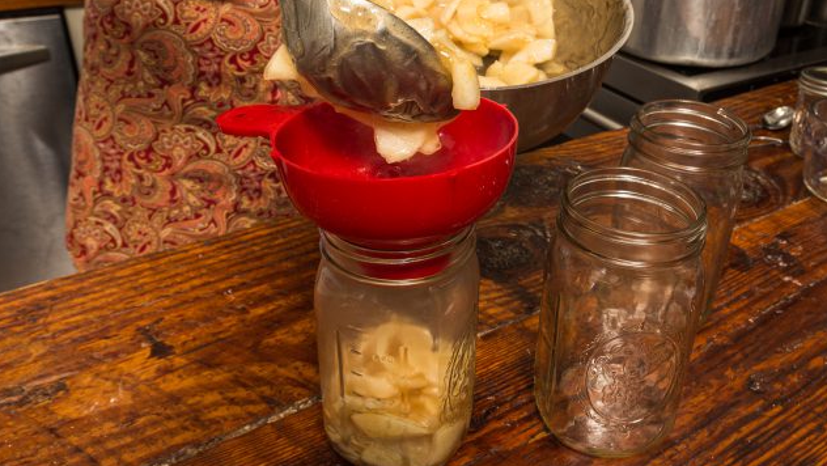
Q1. What is the distance between the camera and the glass mason jar seen at x=619, y=309 in millimetres?
A1. 567 mm

Q2. How much distance separates the camera from the metal ladle seen at x=322, y=17 in millimetres?
A2. 455 mm

Q3. What distance is there between the metal ladle seen at x=322, y=17 and the red canning funnel seen at x=382, y=186 in millimetres?
A3. 114 mm

Q4. closer one? the surface at x=647, y=339 / the red canning funnel
A4. the red canning funnel

